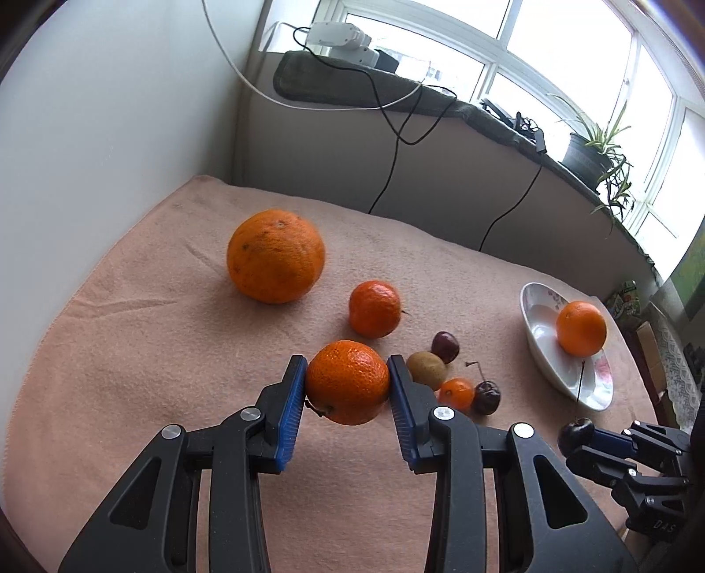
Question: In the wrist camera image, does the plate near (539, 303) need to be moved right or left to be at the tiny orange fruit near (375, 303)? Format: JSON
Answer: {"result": "left"}

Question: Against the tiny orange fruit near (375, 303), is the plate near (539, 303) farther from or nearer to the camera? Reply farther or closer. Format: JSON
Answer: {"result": "farther"}

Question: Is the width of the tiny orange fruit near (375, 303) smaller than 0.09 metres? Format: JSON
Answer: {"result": true}

